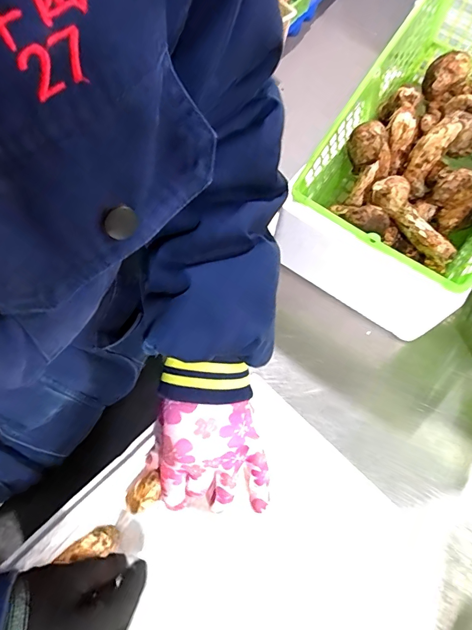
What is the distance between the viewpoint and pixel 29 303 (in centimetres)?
15.0

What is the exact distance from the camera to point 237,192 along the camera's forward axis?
11.77 inches

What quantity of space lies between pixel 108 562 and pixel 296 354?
309 mm

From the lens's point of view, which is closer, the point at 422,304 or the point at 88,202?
the point at 88,202

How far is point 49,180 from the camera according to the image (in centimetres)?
14.2

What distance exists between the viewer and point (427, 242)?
1.464 ft

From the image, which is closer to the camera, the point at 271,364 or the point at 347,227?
the point at 347,227

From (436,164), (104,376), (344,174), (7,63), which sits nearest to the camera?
(7,63)

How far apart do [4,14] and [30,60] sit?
0.011 m

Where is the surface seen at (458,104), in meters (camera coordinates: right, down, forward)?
(0.255, -0.241, 0.455)

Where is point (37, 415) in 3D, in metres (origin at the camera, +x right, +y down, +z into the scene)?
(-0.152, 0.077, 0.304)

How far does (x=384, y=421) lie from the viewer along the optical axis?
0.495 m

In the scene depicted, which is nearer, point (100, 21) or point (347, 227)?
point (100, 21)

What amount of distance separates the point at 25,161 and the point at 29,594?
26.5cm

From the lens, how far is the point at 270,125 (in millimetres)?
291

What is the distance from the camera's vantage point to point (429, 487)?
45.9 centimetres

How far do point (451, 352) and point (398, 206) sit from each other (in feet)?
0.706

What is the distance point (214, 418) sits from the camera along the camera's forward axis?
0.304 metres

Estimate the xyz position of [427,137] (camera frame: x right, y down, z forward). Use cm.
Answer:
(22.0, -20.4, 45.7)

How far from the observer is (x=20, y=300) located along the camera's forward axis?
14.7cm

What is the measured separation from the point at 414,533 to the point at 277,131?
0.436 meters

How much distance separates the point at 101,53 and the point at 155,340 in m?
0.196

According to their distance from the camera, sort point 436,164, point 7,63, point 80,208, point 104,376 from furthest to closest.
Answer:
point 436,164 → point 104,376 → point 80,208 → point 7,63
